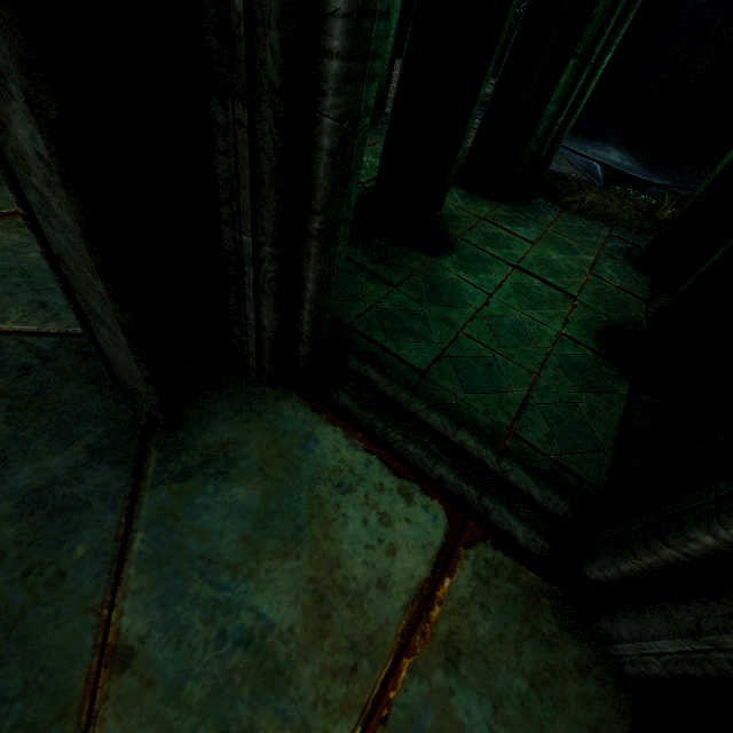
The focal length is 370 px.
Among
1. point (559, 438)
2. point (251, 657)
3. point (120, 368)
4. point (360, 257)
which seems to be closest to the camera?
point (251, 657)

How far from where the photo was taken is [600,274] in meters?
4.84

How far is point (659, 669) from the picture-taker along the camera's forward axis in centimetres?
163

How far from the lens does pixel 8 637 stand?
148 cm

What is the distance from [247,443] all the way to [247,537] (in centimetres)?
53

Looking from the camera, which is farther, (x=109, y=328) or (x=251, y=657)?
(x=109, y=328)

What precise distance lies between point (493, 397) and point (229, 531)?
2222 mm

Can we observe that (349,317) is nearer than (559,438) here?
No

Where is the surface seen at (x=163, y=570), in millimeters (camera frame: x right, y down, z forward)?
(-955, 960, 1722)

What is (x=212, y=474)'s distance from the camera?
205 cm

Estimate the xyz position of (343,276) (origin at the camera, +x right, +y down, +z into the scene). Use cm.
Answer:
(-24, -91, 372)

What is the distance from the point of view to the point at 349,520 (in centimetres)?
204

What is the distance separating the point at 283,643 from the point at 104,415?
1578 mm

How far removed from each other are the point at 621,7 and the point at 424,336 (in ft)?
15.1

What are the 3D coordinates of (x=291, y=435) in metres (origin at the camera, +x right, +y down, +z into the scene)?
(-0.47, 0.43, 2.30)

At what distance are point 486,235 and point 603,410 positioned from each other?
2.78 metres

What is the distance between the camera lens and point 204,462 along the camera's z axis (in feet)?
6.83

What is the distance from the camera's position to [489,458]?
2443 millimetres

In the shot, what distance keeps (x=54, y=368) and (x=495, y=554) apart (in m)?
2.87

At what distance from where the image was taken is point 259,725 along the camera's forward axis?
146cm

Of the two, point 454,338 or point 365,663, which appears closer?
point 365,663

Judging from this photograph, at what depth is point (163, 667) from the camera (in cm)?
151

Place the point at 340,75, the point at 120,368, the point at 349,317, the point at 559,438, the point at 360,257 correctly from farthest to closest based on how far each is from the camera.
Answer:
the point at 360,257
the point at 349,317
the point at 559,438
the point at 120,368
the point at 340,75
